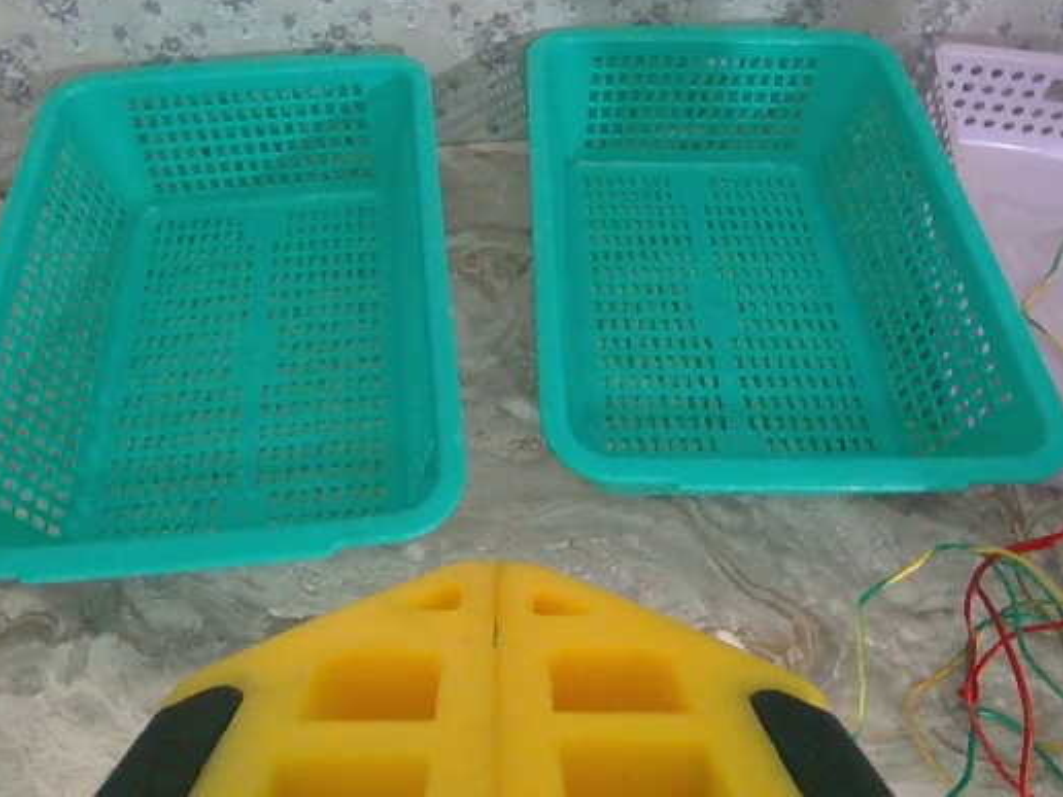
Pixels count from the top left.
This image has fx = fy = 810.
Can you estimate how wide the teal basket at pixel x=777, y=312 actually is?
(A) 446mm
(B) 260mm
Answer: (B) 260mm
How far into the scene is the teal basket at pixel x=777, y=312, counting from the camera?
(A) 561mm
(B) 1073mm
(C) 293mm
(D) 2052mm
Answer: (A) 561mm
